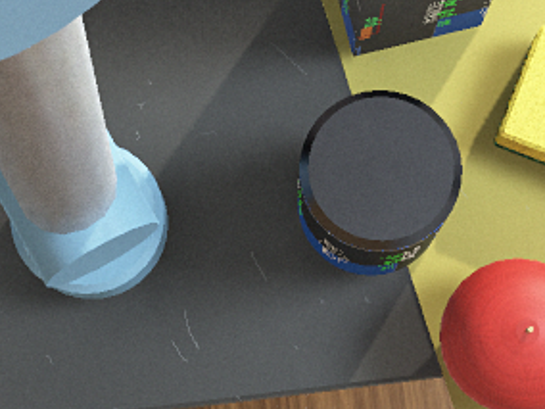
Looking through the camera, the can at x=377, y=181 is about 777 mm away.
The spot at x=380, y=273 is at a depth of 871 mm.
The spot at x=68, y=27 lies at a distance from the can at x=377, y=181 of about 307 mm.
